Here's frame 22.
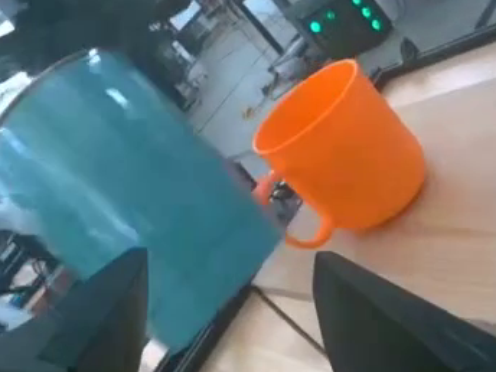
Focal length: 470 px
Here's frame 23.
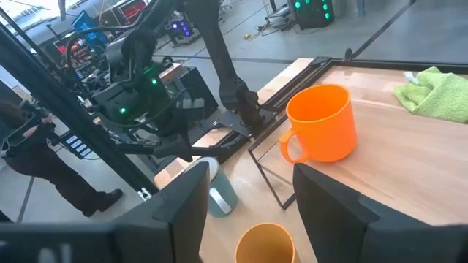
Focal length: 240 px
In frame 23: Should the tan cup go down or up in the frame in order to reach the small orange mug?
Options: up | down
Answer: up
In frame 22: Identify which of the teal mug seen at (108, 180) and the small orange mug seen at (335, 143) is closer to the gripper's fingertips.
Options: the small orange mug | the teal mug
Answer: the teal mug
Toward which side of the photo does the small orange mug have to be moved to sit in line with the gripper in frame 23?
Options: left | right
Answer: left
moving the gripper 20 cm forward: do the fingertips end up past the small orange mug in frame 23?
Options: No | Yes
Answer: No
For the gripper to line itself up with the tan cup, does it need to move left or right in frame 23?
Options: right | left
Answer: right
